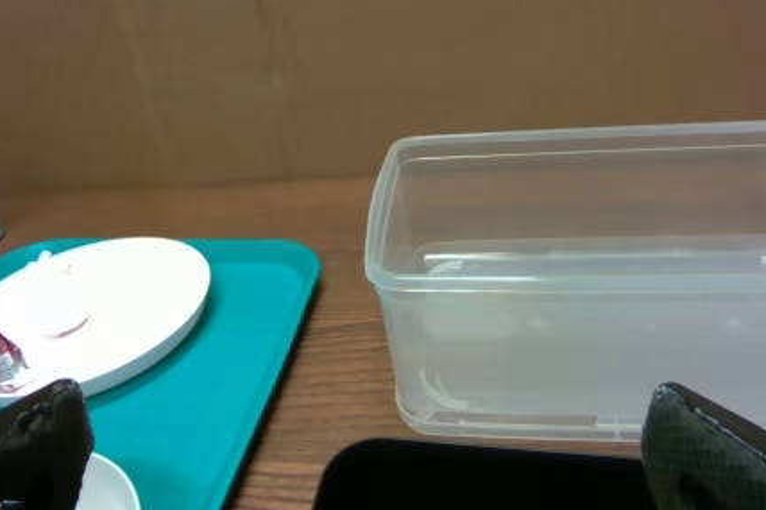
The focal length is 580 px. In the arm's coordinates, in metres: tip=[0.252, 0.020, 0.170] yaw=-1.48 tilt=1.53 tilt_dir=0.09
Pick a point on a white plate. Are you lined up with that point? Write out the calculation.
White plate: at (127, 283)
Spot straight below the gripper: below the image
Offset right in the image ≈ -0.210 m
Offset up in the image ≈ 0.318 m
Image right, in the arm's axes = (cos(yaw), sin(yaw)) = (cos(-1.48), sin(-1.48)) = (0.091, -0.996)
Image up, in the arm's axes = (-sin(yaw), cos(yaw)) = (0.996, 0.091)
Move = offset right × image right + offset up × image up = -0.210 × (0.091, -0.996) + 0.318 × (0.996, 0.091) = (0.298, 0.238) m
New position = tip + move = (0.252, 0.020) + (0.298, 0.238) = (0.550, 0.258) m
Distance to move = √(0.298² + 0.238²) = 0.381 m
Lined up (within 0.02 m)? 0.381 ≥ 0.02, so no
